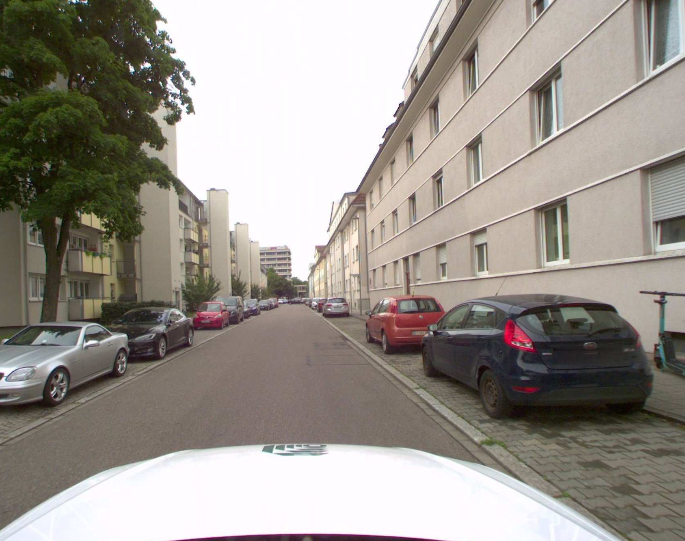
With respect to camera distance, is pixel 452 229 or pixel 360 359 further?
pixel 452 229

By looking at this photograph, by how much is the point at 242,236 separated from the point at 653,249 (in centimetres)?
7241

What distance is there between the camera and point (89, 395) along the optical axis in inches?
254

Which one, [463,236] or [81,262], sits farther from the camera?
[81,262]

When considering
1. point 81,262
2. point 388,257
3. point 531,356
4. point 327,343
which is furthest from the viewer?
point 388,257

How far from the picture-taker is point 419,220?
19.9 metres

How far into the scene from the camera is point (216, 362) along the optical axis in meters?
9.50

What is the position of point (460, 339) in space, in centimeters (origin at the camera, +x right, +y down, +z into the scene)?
(162, 98, 581)

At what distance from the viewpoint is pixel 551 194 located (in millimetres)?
10207

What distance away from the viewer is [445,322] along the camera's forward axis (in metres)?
6.79

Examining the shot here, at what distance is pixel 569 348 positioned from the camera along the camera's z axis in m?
4.62

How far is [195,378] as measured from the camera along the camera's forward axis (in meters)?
7.68

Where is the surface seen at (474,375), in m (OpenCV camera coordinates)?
(1.70, 1.39, 5.42)

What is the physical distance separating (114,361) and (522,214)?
35.6ft

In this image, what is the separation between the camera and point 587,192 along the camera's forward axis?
9070mm

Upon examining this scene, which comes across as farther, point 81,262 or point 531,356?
point 81,262

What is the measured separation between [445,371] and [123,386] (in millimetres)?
6054

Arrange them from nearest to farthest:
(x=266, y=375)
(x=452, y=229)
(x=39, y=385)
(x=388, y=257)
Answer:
(x=39, y=385), (x=266, y=375), (x=452, y=229), (x=388, y=257)

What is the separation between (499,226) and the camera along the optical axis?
12.5m

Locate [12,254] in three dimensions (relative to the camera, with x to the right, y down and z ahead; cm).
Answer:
(-1552, -77, 1662)

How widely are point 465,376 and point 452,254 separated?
1078 centimetres

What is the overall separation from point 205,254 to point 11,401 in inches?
2067

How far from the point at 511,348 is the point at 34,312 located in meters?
21.3
